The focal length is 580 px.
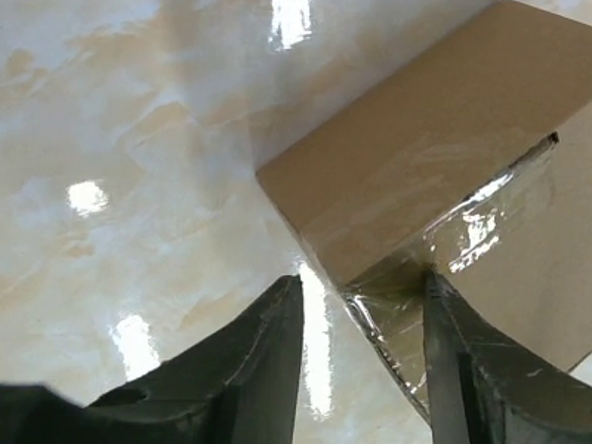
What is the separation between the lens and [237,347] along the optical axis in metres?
0.098

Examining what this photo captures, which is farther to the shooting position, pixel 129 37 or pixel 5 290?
pixel 5 290

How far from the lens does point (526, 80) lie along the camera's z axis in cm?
14.9

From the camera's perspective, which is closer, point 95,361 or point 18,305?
point 18,305

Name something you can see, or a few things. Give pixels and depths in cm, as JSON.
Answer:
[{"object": "express box", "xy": [468, 154], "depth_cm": 14.2}]

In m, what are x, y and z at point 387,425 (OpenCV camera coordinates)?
(0.045, 0.100, 0.281)

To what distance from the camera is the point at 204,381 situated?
0.083 meters

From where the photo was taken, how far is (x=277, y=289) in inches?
5.18

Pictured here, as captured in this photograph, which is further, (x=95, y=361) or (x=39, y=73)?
(x=95, y=361)

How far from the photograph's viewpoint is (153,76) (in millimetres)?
154

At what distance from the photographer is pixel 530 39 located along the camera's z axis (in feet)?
0.521

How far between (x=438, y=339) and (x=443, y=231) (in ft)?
0.118

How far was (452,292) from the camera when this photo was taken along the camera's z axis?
125mm

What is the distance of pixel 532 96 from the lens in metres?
0.145

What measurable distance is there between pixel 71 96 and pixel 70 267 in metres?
0.050

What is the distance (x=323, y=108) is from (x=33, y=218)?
0.284 feet

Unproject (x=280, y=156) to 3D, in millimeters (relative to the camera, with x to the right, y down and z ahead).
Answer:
(-4, -20, 179)

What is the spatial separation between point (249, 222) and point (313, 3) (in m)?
0.070
